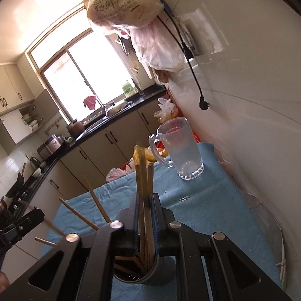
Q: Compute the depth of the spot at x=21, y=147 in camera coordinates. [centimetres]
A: The spot at x=21, y=147 has a depth from the camera of 137.0 centimetres.
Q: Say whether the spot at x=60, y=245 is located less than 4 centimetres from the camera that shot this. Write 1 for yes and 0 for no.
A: 0
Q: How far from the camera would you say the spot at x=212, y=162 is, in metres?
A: In camera coordinates, the spot at x=212, y=162 has a depth of 0.371 metres.
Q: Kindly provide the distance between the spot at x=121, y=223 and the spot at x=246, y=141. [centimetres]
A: Measured point to point, the spot at x=121, y=223 and the spot at x=246, y=141 are 40.6 centimetres apart.
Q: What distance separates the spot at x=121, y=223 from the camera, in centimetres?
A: The camera is separated from the spot at x=121, y=223 by 7.3 centimetres.
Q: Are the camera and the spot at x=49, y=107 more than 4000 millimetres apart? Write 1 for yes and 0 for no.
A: 0
